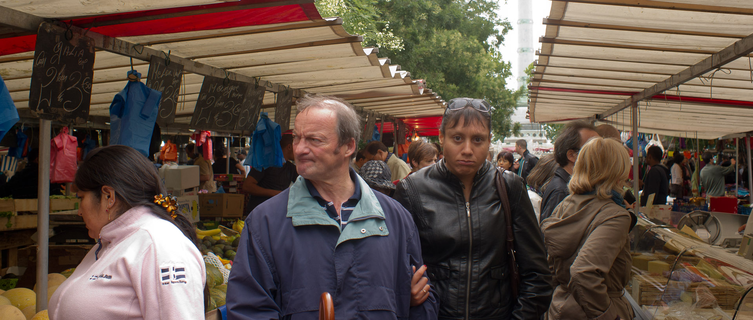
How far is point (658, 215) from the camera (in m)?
6.426
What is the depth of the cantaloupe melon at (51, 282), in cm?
411.3
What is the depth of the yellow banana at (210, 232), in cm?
658.6
